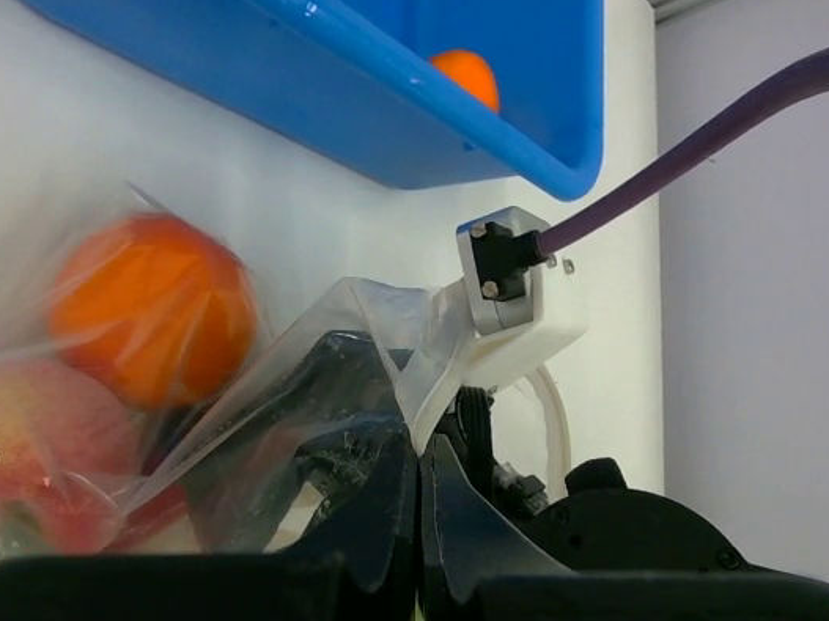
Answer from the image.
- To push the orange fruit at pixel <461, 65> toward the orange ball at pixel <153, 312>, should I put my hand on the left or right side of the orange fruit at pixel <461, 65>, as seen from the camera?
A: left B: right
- B
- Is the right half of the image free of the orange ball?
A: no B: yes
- B
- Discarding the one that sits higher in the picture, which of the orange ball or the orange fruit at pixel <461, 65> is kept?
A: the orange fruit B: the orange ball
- B
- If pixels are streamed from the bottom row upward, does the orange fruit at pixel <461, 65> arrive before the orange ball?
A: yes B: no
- B
